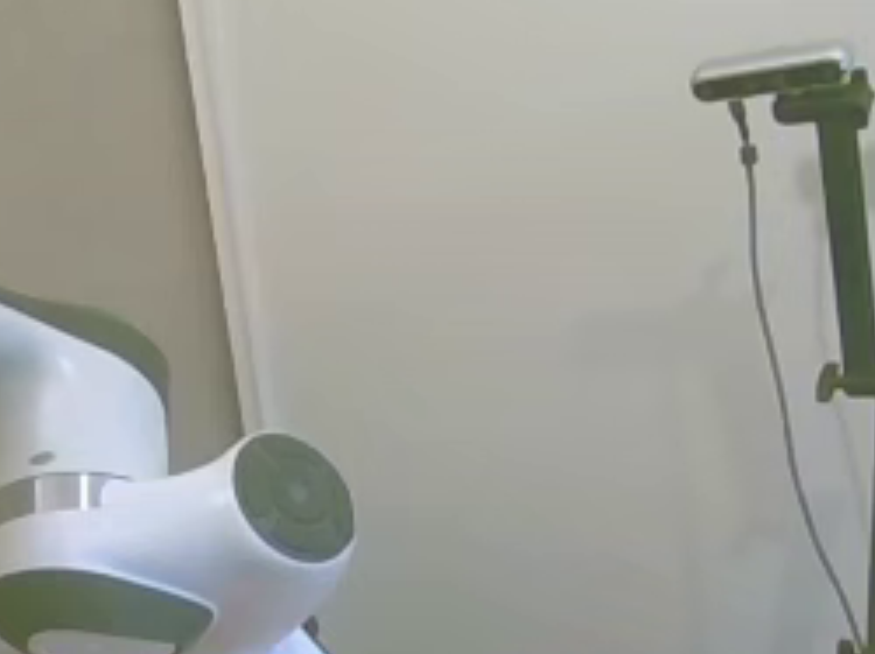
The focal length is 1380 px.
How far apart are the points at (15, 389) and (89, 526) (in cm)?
8.7
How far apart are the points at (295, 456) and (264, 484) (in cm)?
2.8
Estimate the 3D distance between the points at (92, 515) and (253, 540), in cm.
7.5
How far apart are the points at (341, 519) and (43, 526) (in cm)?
13.8
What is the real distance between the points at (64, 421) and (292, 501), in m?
0.116
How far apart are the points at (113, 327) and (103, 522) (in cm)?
11.4
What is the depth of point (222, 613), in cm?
66.2
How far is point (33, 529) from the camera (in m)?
0.626
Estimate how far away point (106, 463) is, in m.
0.648
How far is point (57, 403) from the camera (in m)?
0.658
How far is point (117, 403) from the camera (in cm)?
66.8
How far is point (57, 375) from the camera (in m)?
0.664
